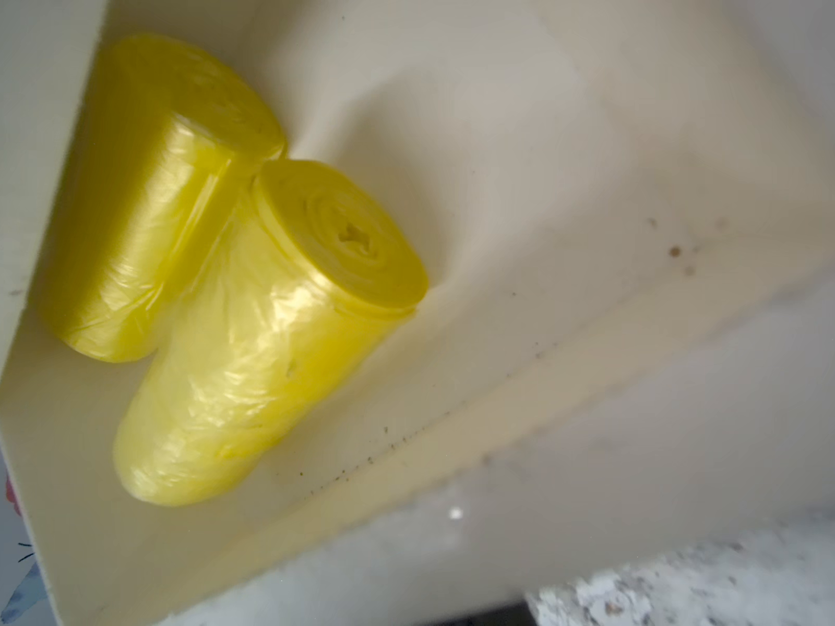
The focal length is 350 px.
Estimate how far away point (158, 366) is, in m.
0.120
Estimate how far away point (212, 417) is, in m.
0.113
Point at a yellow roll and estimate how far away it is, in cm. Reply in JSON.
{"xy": [178, 133], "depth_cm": 10.3}
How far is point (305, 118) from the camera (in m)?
0.125
